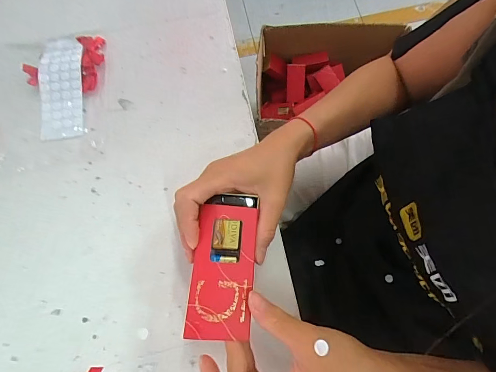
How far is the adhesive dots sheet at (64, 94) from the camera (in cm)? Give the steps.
Endpoints: (59, 39), (61, 139)
Real span ≈ 11.8 cm
Span in pixels = √((61 - 59)² + (139 - 39)²) = 100 px
Focal length ≈ 320 px
Depth = focal length · real span / span in pixels = 320 · 11.8 / 100 = 37.8 cm
